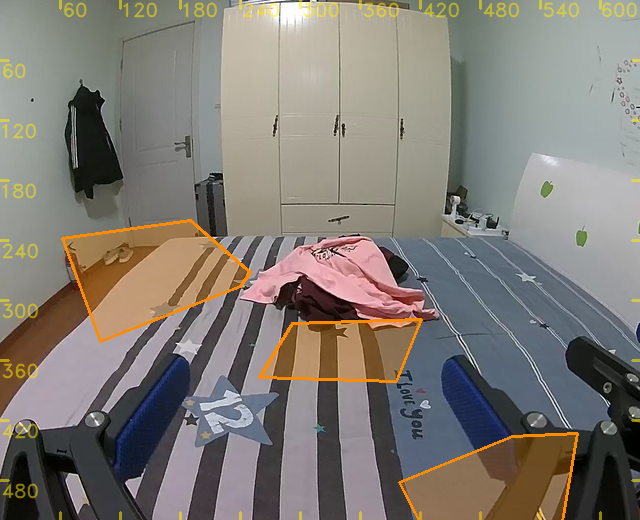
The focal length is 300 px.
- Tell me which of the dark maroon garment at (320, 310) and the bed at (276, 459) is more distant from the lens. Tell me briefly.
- The dark maroon garment is the farther one.
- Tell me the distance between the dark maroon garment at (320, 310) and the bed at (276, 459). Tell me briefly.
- 0.45 m or so.
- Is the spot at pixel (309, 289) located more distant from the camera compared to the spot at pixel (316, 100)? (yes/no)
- no
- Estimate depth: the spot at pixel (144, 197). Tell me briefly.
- The depth is 2.56 m.
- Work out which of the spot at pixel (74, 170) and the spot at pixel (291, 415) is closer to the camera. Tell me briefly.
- It's the spot at pixel (291, 415).
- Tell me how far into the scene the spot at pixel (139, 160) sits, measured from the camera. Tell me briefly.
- 2.43 m or so.
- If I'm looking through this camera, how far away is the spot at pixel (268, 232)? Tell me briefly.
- Estimated at 2.16 m.
